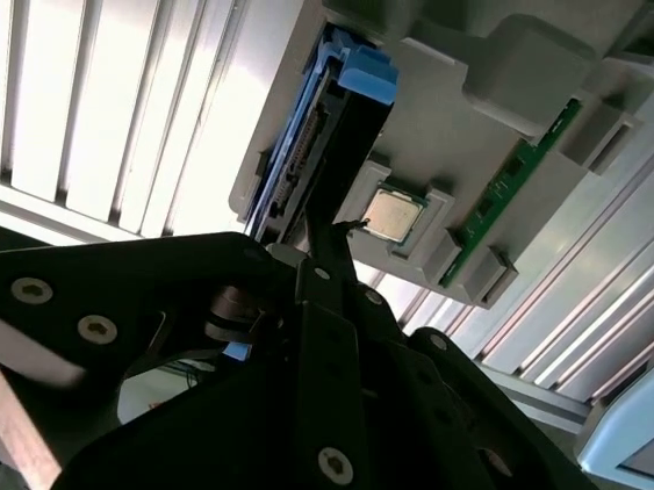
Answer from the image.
the square metal-capped processor chip seen at column 392, row 214 measured width	1.3 in.
measured depth of the green circuit strip seen at column 525, row 156	10.8 in.
spatial distance the square metal-capped processor chip seen at column 392, row 214 to the green circuit strip seen at column 525, row 156	3.3 in.
